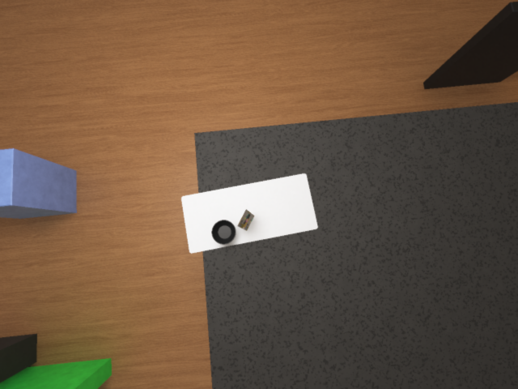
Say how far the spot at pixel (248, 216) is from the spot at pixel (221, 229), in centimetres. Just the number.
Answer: 13.4
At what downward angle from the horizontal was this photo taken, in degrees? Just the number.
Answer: 82
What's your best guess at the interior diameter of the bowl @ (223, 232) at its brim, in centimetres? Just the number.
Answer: 8.9
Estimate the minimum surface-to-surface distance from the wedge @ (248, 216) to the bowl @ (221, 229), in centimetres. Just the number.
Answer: 1.5
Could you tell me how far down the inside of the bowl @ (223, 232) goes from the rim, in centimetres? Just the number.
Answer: 3.0
